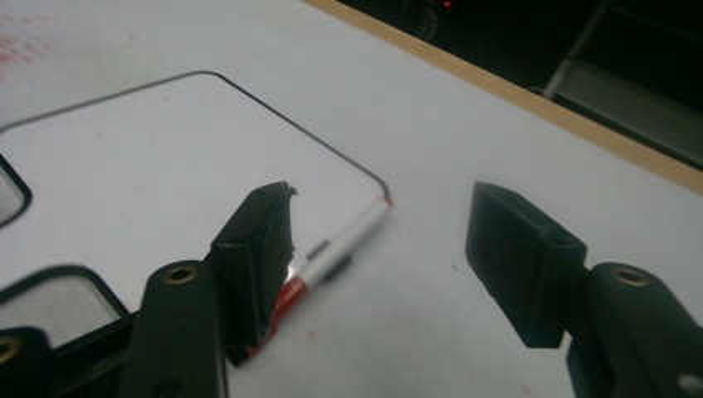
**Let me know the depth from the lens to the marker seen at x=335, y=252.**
Around 19 centimetres.

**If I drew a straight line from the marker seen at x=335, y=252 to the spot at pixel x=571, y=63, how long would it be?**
Around 156 centimetres.

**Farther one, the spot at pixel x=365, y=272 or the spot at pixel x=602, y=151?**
The spot at pixel x=602, y=151.

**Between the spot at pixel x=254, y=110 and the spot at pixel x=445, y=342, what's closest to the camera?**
The spot at pixel x=445, y=342.

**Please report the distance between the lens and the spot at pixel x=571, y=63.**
Around 138 centimetres.

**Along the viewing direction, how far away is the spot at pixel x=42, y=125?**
Around 23 centimetres.

